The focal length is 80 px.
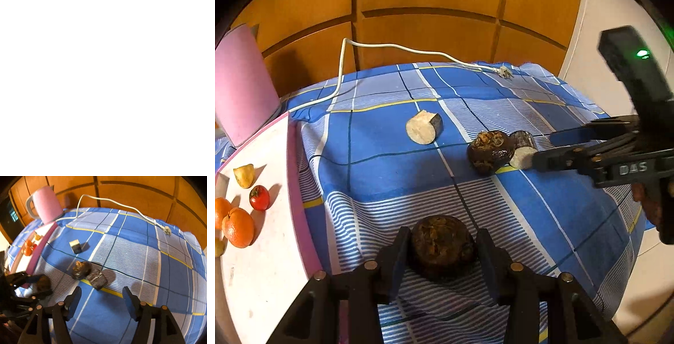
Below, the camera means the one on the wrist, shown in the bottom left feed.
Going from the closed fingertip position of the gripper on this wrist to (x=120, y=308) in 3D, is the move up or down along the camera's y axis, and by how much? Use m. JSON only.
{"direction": "down", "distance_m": 0.043}

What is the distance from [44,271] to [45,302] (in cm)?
8.8

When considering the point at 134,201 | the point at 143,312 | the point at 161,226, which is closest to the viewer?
the point at 143,312

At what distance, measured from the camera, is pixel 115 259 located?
18.5cm

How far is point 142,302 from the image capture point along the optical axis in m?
0.076

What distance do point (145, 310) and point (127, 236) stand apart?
0.212 m

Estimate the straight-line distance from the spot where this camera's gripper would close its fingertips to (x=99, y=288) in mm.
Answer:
8

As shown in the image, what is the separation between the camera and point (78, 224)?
271 mm

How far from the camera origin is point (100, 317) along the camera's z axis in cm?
12.5

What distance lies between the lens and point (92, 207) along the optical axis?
351mm

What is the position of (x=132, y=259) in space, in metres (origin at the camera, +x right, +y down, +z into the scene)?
(0.074, -0.017, 0.182)

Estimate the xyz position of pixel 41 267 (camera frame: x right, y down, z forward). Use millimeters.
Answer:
(-171, 4, 180)

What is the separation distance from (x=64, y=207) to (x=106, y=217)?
396 mm

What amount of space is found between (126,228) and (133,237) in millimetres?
49

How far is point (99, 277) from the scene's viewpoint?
13.3 centimetres

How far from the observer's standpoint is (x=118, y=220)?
0.264m

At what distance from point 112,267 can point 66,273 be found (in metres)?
0.109

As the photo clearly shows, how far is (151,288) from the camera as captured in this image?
143 millimetres

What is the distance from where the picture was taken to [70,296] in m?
0.088

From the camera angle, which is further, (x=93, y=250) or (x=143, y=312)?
(x=93, y=250)

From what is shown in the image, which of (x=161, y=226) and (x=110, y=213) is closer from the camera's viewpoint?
(x=161, y=226)

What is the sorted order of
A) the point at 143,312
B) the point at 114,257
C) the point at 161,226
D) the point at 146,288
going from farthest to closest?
1. the point at 161,226
2. the point at 114,257
3. the point at 146,288
4. the point at 143,312

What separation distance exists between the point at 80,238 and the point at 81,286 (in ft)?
0.492

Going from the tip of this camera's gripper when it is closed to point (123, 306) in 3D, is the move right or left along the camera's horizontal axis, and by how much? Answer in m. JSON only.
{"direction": "right", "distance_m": 0.040}

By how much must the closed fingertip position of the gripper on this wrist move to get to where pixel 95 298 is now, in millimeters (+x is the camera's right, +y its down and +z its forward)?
(-14, 25, 16)

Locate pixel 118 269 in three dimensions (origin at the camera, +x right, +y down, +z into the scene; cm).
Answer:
(3.7, 0.7, 17.1)

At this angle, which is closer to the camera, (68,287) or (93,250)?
(68,287)
